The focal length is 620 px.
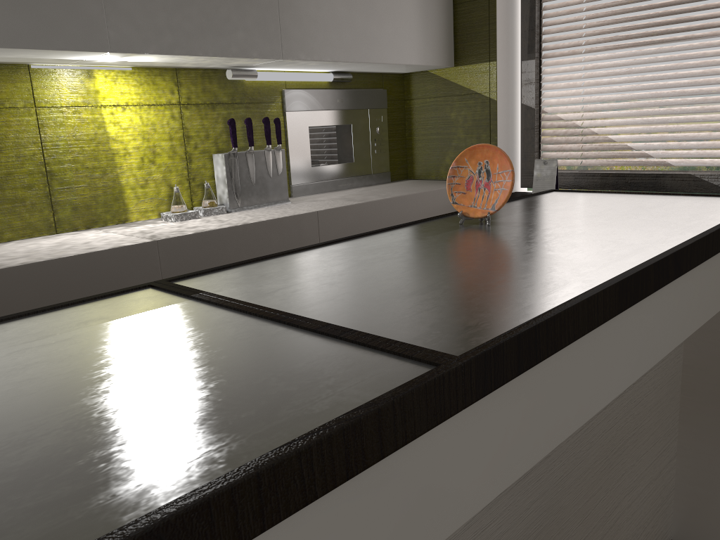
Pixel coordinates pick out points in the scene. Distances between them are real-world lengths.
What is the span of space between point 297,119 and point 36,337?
2.06m

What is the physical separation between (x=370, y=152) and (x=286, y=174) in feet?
2.21

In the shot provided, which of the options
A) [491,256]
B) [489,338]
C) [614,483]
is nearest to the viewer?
[489,338]

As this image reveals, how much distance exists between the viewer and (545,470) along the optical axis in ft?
4.30

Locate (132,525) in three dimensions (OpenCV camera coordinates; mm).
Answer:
(-150, 169, 412)

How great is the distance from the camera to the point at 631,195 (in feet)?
6.16

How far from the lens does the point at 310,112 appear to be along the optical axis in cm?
280

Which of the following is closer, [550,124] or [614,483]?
[614,483]

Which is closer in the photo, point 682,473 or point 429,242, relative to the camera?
point 429,242

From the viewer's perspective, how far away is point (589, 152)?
285 centimetres

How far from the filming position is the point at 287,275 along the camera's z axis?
1.11 metres

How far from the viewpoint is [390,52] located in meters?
2.67

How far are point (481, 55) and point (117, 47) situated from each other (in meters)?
1.70

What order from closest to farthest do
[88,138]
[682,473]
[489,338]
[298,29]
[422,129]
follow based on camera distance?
[489,338], [682,473], [88,138], [298,29], [422,129]

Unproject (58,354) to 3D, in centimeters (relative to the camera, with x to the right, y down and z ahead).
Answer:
(-37, 10, 77)

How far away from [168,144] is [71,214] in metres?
0.44

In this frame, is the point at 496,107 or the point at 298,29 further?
the point at 496,107

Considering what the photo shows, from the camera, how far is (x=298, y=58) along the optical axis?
7.60 ft

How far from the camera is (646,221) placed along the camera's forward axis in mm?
1432

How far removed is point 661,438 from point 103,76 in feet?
7.04

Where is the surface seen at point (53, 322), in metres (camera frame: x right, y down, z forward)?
(-0.45, 0.08, 0.91)

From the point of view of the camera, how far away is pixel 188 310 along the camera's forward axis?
3.04 ft

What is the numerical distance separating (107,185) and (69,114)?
0.26 metres
